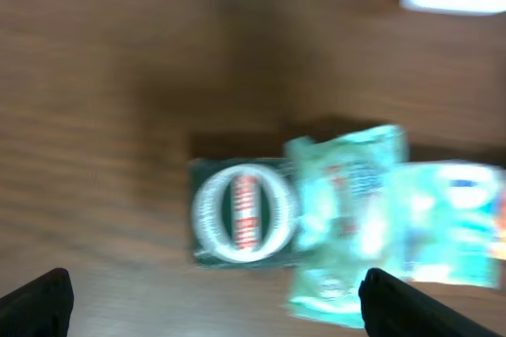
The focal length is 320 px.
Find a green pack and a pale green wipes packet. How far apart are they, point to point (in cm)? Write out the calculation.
Green pack: pixel (245, 204), depth: about 18.2 cm
Pale green wipes packet: pixel (349, 239), depth: about 17.7 cm
Gap across the image: about 6.1 cm
Depth gap = 18.2 - 17.7 = 0.5 cm
Distance = sqrt(gap across the image^2 + depth gap^2) = sqrt(6.1^2 + 0.5^2) = 6.1 cm
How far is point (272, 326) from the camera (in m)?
0.206
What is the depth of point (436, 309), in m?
0.067
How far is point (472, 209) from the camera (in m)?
0.188
